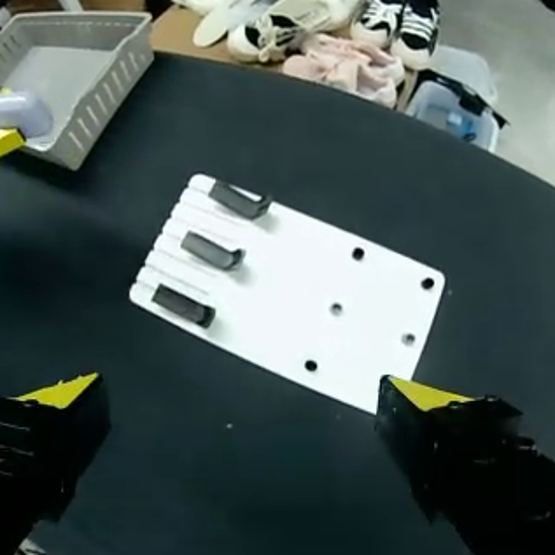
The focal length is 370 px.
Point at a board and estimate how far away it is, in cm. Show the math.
Pixel: (351, 314)
Edges: (257, 365), (320, 220)
Span in the image = sqrt((320 - 257)^2 + (365 - 220)^2) = 158 px
Actual span ≈ 16.1 cm
Distance from the camera = focal length * actual span / span in the image = 370 * 16.1 / 158 = 37.7 cm
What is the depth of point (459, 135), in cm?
102.9
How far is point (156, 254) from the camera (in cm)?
38.9
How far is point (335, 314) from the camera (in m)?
0.349
